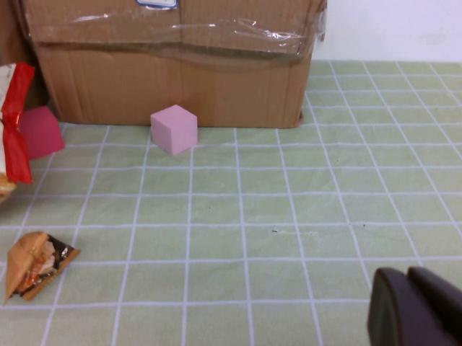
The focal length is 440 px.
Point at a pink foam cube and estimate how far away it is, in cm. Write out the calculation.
Location: (174, 128)
Endpoints: (152, 139), (197, 121)
Apparent span = sqrt((197 - 152)^2 + (139 - 121)^2) = 48 px
True span: about 5.8 cm
Distance = focal length * true span / apparent span = 440 * 5.8 / 48 = 53.2 cm
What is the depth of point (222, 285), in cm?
38.2
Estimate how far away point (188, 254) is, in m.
0.406
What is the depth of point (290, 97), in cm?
53.3
